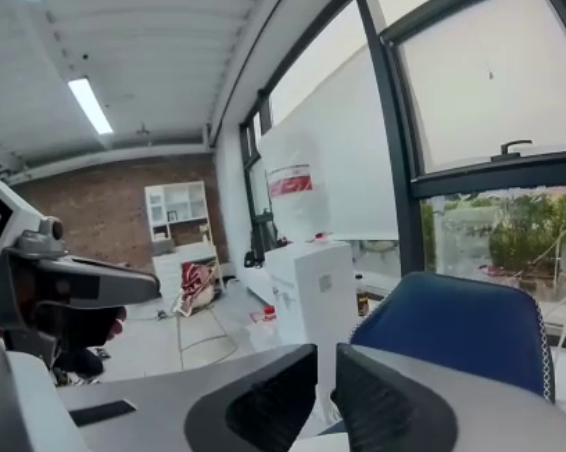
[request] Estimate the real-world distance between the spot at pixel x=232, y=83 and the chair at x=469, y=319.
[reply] That's roughly 3.1 meters.
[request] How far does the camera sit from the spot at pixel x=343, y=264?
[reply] The depth is 0.8 meters.
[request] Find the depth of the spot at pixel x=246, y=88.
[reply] Maybe 2.4 meters.
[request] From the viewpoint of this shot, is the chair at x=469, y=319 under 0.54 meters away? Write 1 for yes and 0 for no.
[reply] 1
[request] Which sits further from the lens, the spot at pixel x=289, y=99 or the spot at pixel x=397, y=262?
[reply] It's the spot at pixel x=289, y=99.
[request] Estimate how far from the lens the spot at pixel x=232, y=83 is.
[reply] 2.4 meters, roughly.
